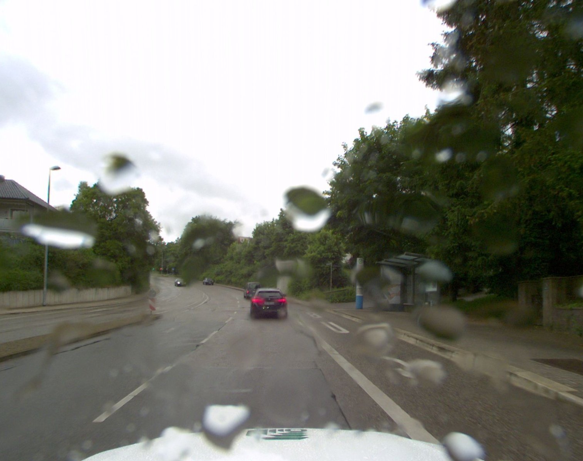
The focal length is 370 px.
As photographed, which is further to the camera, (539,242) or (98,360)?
(539,242)

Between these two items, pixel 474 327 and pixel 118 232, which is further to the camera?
pixel 118 232

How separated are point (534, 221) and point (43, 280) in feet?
100

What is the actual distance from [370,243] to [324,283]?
1510 cm

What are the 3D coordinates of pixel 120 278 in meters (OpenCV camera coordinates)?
(-19.17, 5.26, 40.28)

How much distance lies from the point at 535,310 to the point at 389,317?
5.49m

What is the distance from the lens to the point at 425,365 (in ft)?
23.9

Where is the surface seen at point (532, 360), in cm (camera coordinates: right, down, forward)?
(464, 249, 717)

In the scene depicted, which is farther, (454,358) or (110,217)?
(110,217)

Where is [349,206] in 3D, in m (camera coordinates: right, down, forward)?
(3.38, -1.30, 22.81)

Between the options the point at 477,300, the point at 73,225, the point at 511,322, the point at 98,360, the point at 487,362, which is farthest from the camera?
the point at 73,225

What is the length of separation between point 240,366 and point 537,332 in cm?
964

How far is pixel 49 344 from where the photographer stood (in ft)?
29.2

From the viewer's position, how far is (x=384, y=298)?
22.0 meters

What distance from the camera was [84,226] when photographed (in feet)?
127

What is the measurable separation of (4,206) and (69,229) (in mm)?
13839

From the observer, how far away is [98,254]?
3851cm

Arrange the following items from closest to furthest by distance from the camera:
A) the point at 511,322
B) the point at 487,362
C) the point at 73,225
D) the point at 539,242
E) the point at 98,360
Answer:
the point at 487,362, the point at 98,360, the point at 511,322, the point at 539,242, the point at 73,225

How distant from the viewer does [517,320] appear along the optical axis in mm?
15225

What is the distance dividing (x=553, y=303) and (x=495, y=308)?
7.21 metres

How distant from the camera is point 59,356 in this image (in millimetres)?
7817

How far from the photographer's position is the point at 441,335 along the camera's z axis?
10.5 meters

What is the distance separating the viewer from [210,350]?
8.71m
